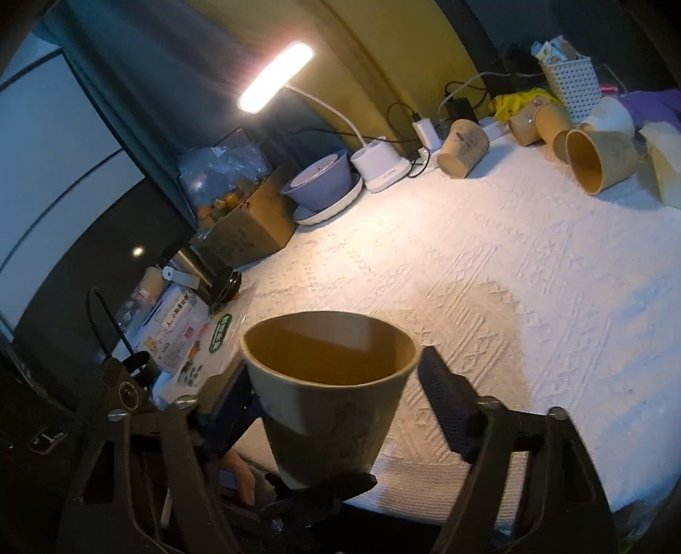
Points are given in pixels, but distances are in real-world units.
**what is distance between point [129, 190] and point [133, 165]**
About 8.2 centimetres, straight-line.

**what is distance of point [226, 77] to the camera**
Roughly 46.1 centimetres.

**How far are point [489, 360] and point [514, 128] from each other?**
I'd say 37.2 centimetres.

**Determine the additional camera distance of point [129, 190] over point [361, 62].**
Something like 11.4 centimetres.

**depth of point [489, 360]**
The camera is 16.1 centimetres from point [489, 360].

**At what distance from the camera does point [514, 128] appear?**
29.6 centimetres.

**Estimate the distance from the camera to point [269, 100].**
Roughly 35.6 centimetres.

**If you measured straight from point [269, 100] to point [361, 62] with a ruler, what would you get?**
Around 20.4 centimetres.

